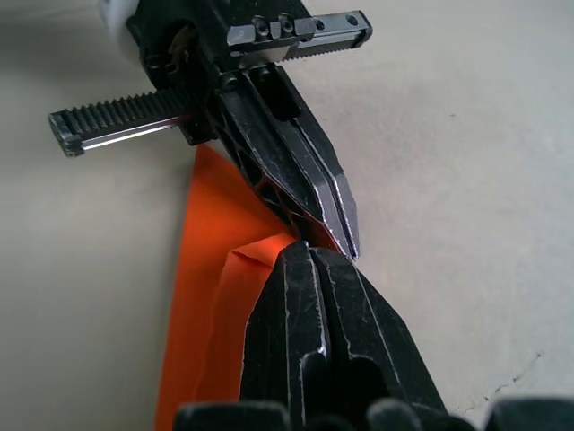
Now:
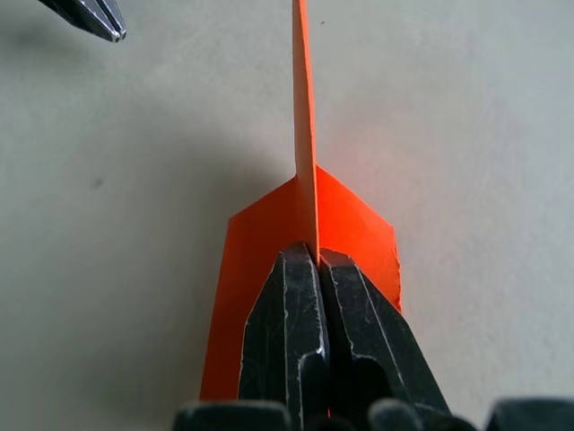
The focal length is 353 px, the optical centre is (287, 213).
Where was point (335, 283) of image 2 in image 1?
on the gripper
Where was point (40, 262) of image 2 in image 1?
[105, 277]
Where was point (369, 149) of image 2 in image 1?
[495, 235]
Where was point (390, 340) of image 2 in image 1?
on the gripper
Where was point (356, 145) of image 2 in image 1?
[480, 227]
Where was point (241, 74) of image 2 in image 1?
[358, 137]
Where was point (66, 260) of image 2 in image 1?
[134, 282]
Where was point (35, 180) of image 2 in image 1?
[125, 191]
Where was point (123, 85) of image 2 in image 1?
hidden
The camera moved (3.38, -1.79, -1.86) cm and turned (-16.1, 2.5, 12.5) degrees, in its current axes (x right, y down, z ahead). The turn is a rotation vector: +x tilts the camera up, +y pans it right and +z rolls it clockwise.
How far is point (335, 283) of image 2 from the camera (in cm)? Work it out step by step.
In image 1: it moves with the camera, so can't triangulate
Depth ≈ 7.2 cm
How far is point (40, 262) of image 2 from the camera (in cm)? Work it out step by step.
In image 1: (105, 277)
Lens distortion: small
With the camera's turn undone = (105, 277) rotated by (16.1, -2.5, -12.5) degrees = (98, 218)
Parallax in x = 98 - 40 = 58 px
Pixels from centre = 98 - 287 = -189 px
Depth = (focal length * move right - pixels from centre * move ahead) / parallax = (353 * 3.38 - (-189) * (-1.86)) / 58 = (1193.14 - 351.54) / 58 = 841.6 / 58 = 14.5 cm
